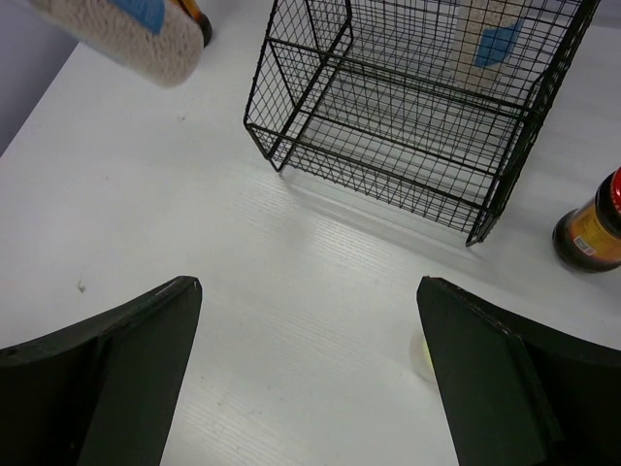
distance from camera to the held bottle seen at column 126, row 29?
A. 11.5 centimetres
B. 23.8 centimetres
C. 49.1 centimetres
B.
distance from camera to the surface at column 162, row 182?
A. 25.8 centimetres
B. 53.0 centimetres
B.
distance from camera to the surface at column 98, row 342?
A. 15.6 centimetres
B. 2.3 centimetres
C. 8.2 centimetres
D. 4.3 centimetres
C.
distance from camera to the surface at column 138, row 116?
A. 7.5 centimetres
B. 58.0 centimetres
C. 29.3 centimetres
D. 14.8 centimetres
B.
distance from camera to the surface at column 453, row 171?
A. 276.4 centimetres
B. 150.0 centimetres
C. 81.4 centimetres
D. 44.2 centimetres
D.
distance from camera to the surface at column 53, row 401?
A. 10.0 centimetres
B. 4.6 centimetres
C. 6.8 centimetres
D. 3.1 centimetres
C.
